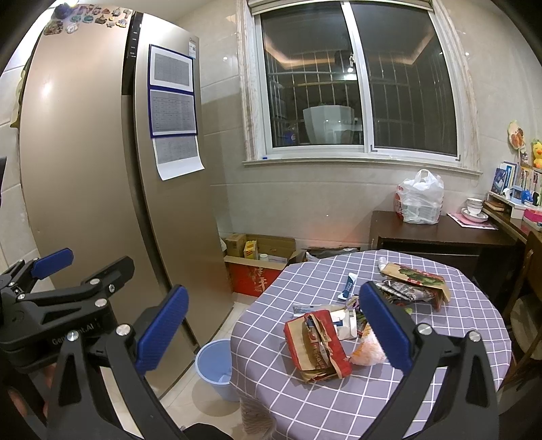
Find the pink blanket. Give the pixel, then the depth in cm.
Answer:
pink blanket not visible
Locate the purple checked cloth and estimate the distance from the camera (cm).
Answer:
(305, 399), 21.5 centimetres
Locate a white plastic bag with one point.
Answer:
(420, 200)
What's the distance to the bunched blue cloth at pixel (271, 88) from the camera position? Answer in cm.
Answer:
bunched blue cloth not found
